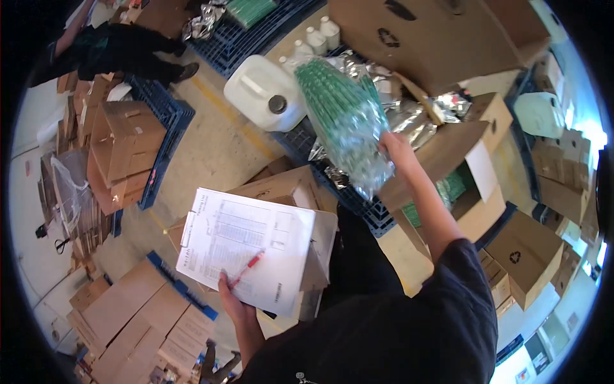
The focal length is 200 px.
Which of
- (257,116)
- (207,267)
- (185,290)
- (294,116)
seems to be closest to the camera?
(207,267)

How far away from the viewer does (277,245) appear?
0.372m

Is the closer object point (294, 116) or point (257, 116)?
point (257, 116)

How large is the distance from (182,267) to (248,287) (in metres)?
0.179

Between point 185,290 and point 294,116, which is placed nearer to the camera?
point 294,116

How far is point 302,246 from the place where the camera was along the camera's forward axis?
365 mm

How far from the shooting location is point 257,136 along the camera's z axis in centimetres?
118.2

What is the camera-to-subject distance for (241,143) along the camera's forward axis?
1.216 m

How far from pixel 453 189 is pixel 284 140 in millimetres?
903

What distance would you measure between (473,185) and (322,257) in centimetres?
72.1

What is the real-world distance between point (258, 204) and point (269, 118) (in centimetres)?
35.8

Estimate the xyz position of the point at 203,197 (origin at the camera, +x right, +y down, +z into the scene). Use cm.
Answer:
(-26.1, 1.0, 42.9)

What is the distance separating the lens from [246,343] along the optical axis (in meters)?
0.298

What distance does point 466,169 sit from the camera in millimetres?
645

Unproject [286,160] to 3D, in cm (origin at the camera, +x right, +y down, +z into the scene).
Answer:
(-14.4, -19.8, 116.6)

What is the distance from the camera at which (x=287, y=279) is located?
349 mm

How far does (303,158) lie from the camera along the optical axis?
3.466 ft

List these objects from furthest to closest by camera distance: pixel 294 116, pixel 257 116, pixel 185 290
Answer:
pixel 185 290 > pixel 294 116 > pixel 257 116

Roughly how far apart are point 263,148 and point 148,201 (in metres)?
1.242

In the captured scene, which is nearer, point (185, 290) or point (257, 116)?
point (257, 116)

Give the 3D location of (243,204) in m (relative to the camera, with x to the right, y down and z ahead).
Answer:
(-0.144, 0.024, 0.409)

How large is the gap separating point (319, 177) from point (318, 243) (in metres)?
0.552

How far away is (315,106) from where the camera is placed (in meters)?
0.347
